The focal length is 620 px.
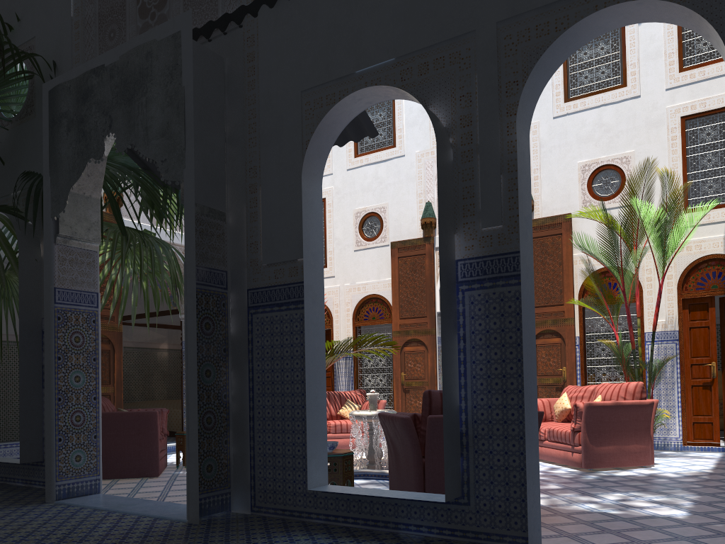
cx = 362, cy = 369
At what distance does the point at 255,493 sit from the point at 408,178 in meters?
5.82

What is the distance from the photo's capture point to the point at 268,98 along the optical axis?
3.00 meters

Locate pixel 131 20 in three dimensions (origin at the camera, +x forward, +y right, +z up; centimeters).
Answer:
(359, -134, 202)

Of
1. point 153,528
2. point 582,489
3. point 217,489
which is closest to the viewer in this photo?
point 153,528

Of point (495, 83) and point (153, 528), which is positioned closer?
point (495, 83)

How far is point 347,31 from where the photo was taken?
2.75 meters

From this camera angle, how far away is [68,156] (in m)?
3.41

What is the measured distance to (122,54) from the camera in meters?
3.17

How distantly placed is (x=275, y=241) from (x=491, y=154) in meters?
1.10

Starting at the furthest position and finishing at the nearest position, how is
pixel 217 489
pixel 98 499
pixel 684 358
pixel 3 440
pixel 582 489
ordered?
pixel 3 440 → pixel 684 358 → pixel 582 489 → pixel 98 499 → pixel 217 489

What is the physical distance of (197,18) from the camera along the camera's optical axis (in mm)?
3286

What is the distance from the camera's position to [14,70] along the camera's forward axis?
4.51 meters

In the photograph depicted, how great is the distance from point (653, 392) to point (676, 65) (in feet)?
10.7

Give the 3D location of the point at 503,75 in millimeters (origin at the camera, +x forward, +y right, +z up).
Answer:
(2361, 538, 1121)

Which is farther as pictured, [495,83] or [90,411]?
[90,411]

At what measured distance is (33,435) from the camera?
399 centimetres

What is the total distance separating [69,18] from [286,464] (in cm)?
321

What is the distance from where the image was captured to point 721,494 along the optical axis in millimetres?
3770

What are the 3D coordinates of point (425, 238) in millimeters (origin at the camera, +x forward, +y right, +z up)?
(7635, 780, 1620)

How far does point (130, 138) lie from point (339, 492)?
206 cm

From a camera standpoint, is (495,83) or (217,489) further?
(217,489)

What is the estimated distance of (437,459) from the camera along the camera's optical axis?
317 centimetres

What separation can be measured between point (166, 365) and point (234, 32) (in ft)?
25.9
